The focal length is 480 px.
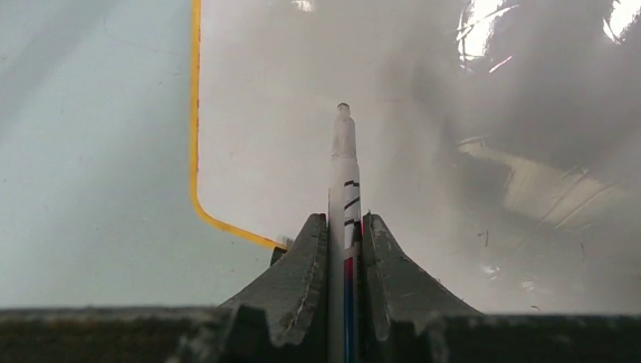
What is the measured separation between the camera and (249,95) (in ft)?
0.927

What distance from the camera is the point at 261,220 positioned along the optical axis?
31.0 cm

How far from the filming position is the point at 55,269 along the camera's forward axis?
35.4cm

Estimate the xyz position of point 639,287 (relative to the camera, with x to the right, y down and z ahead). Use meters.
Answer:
(0.149, 0.050, 0.215)

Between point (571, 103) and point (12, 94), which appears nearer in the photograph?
point (571, 103)

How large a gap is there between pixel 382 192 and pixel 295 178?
0.180 feet

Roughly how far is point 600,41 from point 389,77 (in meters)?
0.096

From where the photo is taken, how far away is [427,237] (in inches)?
10.18

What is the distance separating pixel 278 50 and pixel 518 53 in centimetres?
12.5

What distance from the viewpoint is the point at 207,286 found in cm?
32.5

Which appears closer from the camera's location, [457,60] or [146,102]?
[457,60]

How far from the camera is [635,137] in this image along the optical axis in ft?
0.645

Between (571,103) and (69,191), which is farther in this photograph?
(69,191)

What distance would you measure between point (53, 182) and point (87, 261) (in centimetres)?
8.4

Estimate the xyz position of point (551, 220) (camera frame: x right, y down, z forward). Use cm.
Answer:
(11.1, 1.9, 22.5)

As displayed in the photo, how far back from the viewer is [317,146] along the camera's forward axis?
27.2 cm

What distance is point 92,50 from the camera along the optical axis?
0.459 metres

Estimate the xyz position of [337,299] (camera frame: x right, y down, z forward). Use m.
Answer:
(0.004, 0.026, 0.108)

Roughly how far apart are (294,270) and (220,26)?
21.3 cm

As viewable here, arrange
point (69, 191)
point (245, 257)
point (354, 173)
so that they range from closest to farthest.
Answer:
point (354, 173)
point (245, 257)
point (69, 191)

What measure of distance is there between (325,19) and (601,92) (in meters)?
0.135

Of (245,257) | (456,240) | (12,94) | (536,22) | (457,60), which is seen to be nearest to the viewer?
(536,22)

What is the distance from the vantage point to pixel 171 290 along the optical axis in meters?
0.328
